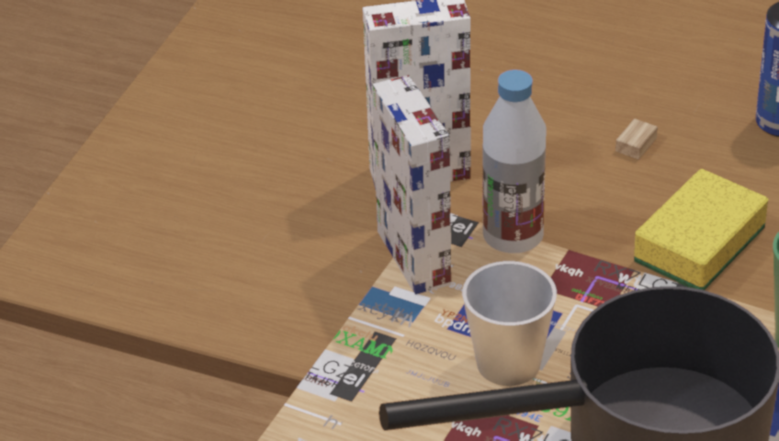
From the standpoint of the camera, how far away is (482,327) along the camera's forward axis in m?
1.836

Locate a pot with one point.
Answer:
(641, 375)

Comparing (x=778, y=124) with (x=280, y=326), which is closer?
(x=280, y=326)

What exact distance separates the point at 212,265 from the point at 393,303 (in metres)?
0.176

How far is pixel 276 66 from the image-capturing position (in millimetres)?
2242

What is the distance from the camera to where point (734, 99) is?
2180 mm

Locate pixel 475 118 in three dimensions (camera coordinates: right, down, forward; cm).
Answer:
(8.6, -10.2, 216.9)

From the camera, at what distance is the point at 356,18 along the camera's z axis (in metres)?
2.302

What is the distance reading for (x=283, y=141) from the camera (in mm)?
2149

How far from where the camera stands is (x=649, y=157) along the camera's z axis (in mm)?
2115

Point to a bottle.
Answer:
(513, 167)

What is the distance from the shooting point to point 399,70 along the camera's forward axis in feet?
6.553

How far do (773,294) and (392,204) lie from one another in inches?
13.87

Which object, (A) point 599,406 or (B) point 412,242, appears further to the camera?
(B) point 412,242

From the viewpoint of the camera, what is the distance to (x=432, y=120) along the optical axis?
1.885 metres

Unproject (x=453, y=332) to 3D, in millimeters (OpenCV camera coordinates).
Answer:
(57, 99, 1938)

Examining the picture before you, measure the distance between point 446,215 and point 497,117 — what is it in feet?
0.322

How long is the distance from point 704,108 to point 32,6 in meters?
1.964

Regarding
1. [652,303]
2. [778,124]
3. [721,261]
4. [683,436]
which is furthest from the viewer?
[778,124]
